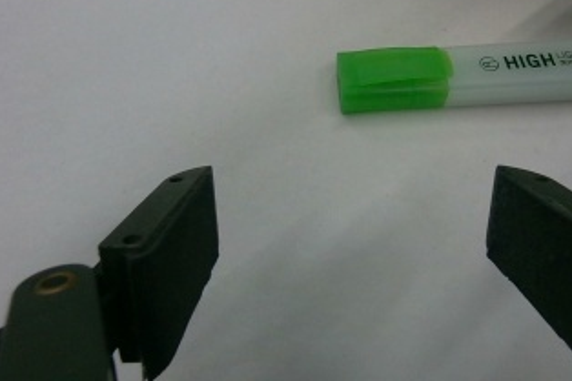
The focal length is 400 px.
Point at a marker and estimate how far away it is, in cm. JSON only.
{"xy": [410, 77], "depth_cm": 15.1}
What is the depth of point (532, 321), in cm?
12.4
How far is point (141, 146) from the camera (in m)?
0.153
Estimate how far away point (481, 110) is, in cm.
16.3
